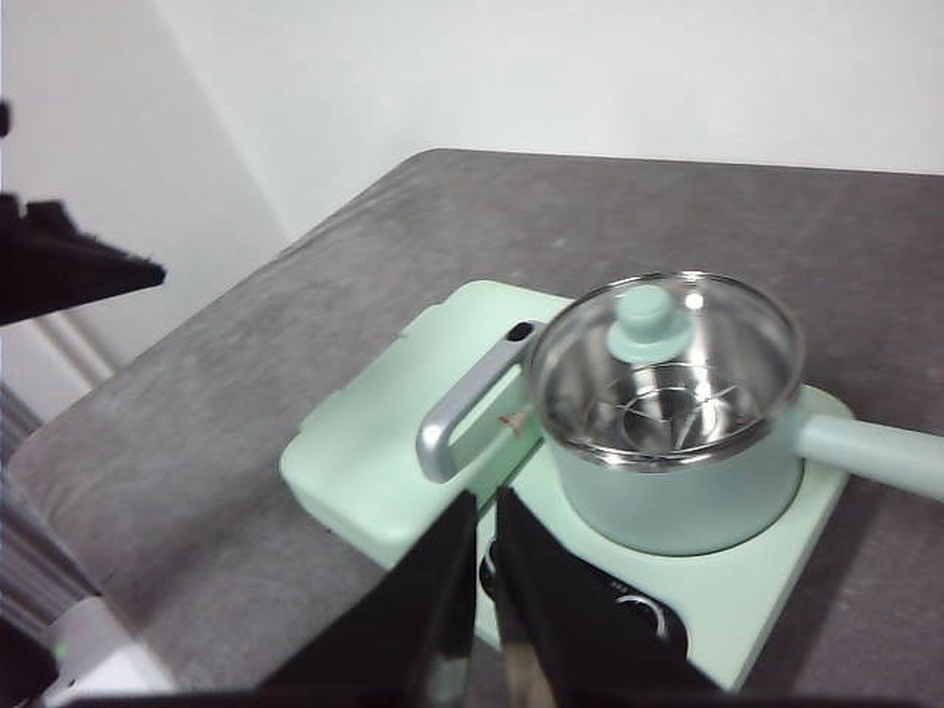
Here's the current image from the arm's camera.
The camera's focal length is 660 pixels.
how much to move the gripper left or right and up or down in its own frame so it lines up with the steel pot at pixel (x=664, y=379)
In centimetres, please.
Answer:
right 10.8 cm and down 8.9 cm
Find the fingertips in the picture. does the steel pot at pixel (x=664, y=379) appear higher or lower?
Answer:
higher
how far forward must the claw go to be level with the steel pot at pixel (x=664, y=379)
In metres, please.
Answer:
approximately 0.263 m
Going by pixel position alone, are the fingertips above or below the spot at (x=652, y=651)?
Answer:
above
